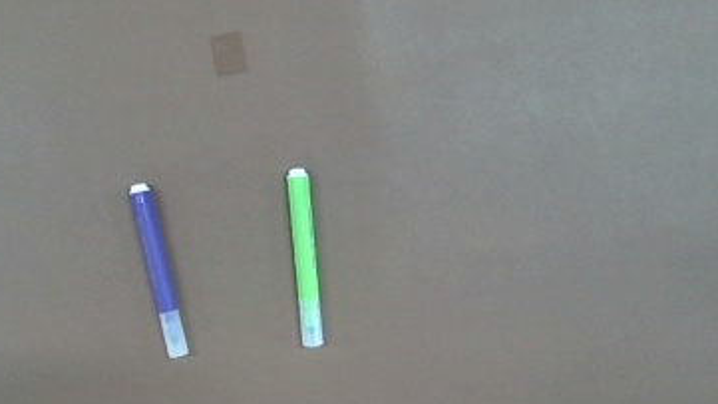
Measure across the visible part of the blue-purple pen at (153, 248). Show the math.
Real span ≈ 13.5 cm
Endpoints: (139, 183), (178, 358)
Span in the image = √((178 - 139)² + (358 - 183)²) = 179 px
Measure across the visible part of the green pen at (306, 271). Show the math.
Real span ≈ 13.4 cm
Endpoints: (297, 168), (313, 346)
Span in the image = √((313 - 297)² + (346 - 168)²) = 179 px
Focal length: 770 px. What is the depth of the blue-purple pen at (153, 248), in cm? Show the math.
Distance = focal length · real span / span in the image = 770 · 13.5 / 179 = 58.1 cm
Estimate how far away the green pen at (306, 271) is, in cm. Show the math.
Distance = focal length · real span / span in the image = 770 · 13.4 / 179 = 57.6 cm
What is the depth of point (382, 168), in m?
0.570
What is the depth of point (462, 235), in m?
0.573
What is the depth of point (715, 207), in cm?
56.2
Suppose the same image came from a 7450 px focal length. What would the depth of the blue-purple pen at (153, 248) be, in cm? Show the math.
Distance = focal length · real span / span in the image = 7450 · 13.5 / 179 = 561.9 cm
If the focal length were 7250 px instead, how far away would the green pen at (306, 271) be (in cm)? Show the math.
Distance = focal length · real span / span in the image = 7250 · 13.4 / 179 = 542.7 cm
